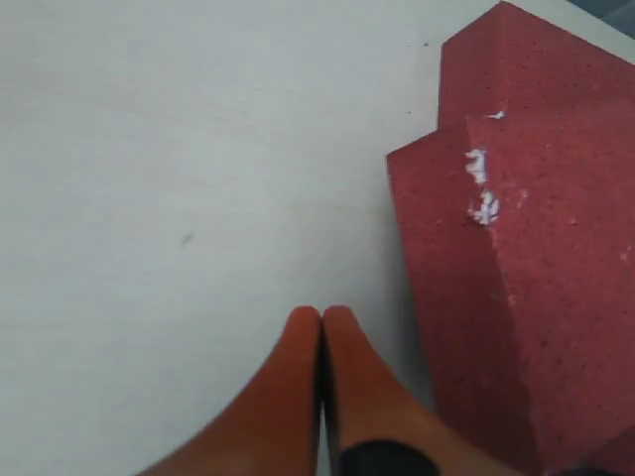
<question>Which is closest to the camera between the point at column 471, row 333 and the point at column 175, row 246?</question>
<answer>the point at column 471, row 333</answer>
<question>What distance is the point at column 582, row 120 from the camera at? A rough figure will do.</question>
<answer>8 inches</answer>
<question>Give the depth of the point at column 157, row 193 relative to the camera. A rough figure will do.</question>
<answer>8 inches</answer>
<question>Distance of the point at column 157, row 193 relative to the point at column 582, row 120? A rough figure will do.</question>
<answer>7 inches</answer>
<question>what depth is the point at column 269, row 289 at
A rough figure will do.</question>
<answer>9 inches</answer>
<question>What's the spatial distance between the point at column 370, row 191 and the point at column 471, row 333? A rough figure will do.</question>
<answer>4 inches</answer>
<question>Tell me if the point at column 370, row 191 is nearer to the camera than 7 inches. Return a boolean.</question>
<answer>false</answer>
